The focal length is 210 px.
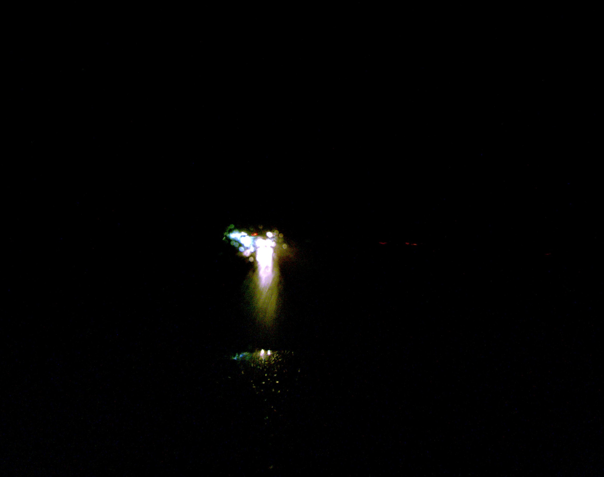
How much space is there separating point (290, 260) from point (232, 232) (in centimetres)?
1942

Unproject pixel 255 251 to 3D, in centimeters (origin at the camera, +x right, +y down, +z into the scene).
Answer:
(-561, 126, 2513)

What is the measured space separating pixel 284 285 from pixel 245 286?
1465 mm

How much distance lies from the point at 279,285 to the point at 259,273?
3.13 meters

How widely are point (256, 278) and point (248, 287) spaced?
5.10ft

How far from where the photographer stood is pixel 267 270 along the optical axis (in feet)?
37.2

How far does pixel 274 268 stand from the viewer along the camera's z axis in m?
12.0

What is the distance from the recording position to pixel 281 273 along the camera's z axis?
10174 millimetres

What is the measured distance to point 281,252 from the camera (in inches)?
920

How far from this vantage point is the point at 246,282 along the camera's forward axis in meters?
8.44

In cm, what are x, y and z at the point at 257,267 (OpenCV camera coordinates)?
(-275, 159, 1280)

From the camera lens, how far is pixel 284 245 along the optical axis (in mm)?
35052

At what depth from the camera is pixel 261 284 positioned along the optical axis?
8020 millimetres

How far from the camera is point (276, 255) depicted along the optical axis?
19513 mm

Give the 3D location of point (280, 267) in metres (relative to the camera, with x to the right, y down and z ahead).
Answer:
(-1.30, 1.55, 12.20)

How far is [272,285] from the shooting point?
7668 millimetres
